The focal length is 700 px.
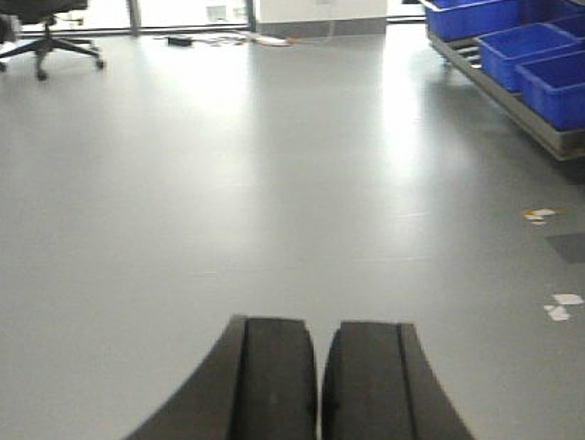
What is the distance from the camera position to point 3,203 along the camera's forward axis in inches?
97.93

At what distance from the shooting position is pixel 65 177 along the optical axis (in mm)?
2672

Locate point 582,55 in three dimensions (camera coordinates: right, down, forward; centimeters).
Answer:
(107.3, -60.7, 257.1)

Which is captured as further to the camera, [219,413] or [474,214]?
[474,214]

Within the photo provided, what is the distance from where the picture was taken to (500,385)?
61.50 inches

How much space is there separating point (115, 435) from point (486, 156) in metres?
1.834

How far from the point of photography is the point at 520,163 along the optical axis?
104.61 inches

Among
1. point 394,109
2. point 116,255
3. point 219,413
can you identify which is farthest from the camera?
point 394,109

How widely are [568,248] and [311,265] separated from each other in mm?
773

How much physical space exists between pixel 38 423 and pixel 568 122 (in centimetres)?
186.3

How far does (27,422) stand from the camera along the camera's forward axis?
1.509 m

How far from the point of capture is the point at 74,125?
10.538ft

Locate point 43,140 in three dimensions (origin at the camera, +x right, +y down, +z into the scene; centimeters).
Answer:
(-108.3, -34.4, 305.0)

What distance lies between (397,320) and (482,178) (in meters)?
0.964

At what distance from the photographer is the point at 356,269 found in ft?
6.615

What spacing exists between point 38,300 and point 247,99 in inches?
72.03

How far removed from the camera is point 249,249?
2.139 metres

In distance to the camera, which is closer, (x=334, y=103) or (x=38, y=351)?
(x=38, y=351)

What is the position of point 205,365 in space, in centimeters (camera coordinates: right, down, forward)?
(-1.2, 2.1, 9.9)

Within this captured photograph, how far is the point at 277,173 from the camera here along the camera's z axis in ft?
8.711

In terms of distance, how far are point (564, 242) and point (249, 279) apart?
0.961m

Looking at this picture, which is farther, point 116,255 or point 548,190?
point 548,190

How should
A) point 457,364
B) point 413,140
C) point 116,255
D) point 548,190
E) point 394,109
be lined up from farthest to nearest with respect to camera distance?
point 394,109 → point 413,140 → point 548,190 → point 116,255 → point 457,364
